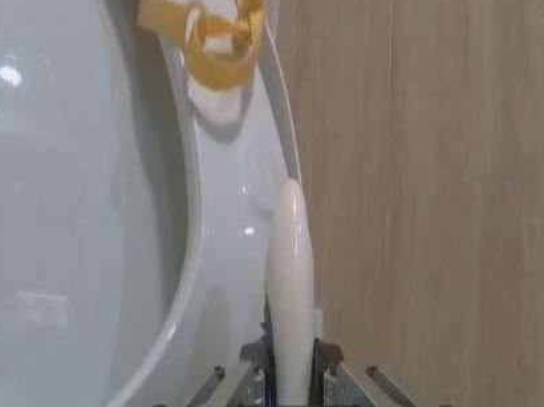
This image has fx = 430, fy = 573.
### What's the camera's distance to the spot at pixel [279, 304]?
18.6 centimeters

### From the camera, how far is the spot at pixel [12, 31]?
27.1 centimeters

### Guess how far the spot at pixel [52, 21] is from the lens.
28.9 centimeters

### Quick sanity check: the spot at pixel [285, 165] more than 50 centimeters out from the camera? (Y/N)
N

